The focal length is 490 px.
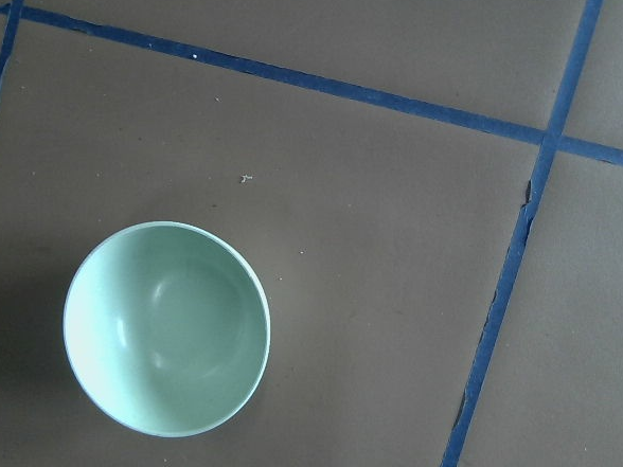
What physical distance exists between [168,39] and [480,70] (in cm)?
21.8

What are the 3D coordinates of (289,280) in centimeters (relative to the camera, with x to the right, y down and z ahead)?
(-1.5, 3.3, 34.8)

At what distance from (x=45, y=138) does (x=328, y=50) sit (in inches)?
8.74

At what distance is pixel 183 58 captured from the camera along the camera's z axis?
1.152 feet

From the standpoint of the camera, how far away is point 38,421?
376mm

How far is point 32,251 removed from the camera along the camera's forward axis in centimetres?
37.3

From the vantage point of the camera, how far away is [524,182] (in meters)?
0.324

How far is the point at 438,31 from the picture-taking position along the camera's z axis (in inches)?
12.91

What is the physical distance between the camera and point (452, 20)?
326 millimetres

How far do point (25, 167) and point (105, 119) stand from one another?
74 mm

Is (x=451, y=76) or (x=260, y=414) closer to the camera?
(x=451, y=76)

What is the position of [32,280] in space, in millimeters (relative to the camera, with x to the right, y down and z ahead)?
(-214, 36, 374)

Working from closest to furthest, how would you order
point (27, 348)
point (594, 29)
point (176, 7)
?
1. point (594, 29)
2. point (176, 7)
3. point (27, 348)

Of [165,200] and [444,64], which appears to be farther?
[165,200]

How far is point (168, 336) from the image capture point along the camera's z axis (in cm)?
35.0

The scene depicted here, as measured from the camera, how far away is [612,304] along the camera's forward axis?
320 mm

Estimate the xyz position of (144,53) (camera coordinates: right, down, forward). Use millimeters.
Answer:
(-121, -131, 355)

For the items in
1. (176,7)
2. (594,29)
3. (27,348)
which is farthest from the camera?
(27,348)

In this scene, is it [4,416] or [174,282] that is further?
[4,416]

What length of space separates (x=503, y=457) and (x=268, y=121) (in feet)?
0.928

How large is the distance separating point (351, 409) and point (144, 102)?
266 mm

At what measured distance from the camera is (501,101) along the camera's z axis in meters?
0.324

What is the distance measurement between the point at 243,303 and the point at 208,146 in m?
0.115
